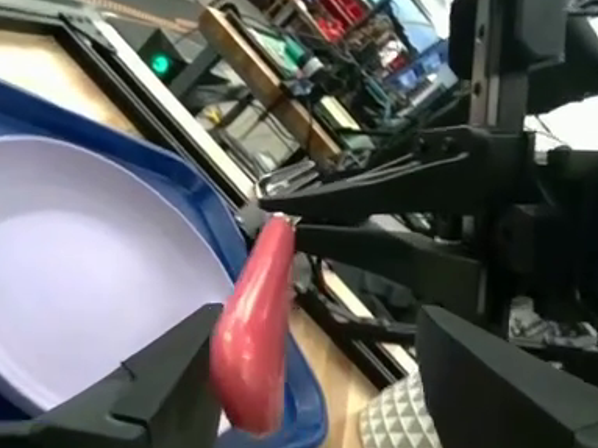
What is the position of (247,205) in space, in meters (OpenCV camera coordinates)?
(-0.066, -0.024, 0.649)

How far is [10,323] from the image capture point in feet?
0.963

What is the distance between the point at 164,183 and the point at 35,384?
312mm

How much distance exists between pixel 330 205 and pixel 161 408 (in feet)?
0.530

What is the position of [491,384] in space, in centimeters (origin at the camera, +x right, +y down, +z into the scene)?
(2.8, 2.4, 7.3)

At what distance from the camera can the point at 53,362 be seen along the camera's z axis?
0.298 m

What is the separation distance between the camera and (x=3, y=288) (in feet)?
1.004

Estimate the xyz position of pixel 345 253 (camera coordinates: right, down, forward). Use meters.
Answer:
(0.020, 0.013, 0.220)

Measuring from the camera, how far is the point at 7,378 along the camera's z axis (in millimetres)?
236

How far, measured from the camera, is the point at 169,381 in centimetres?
6.9

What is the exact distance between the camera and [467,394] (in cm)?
8.0

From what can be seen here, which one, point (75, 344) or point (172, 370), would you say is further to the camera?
point (75, 344)

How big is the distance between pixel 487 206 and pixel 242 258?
37.2 centimetres

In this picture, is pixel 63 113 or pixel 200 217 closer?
pixel 63 113

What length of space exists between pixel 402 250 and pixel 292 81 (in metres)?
1.514

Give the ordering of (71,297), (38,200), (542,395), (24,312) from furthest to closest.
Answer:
(38,200), (71,297), (24,312), (542,395)

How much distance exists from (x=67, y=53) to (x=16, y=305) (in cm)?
38.8

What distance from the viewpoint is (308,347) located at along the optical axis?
0.565 meters

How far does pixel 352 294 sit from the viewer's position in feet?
2.249

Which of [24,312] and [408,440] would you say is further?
[408,440]

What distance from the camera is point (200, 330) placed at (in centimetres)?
9.2

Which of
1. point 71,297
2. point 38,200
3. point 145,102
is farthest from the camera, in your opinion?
point 145,102
